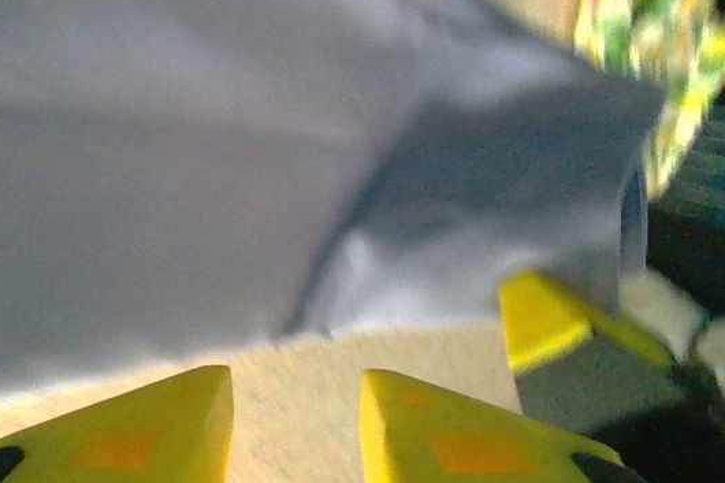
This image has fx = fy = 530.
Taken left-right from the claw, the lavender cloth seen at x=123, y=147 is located six centimetres left.
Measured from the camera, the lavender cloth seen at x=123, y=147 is twenty centimetres away.
